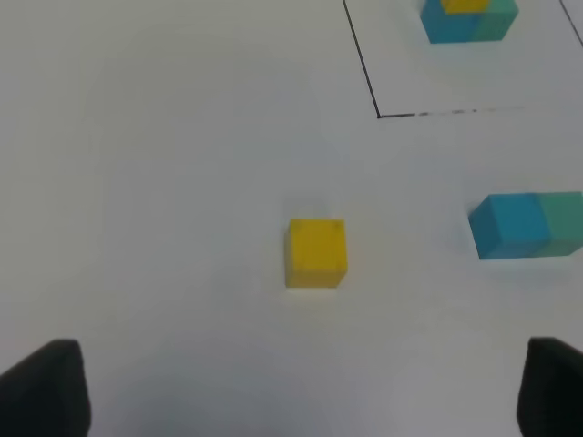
### To reach the yellow cube located at column 316, row 263, which way would the sky-blue cube located at column 508, row 227 need to slide across the image, right or left?
left

### What lateral direction in this image must the teal-green cube located at column 561, row 207 travel to become aligned with the gripper?
left

### do the fingertips undershoot the teal-green cube located at column 561, row 207 when the gripper goes 7 in forward? (Y/N)
Y

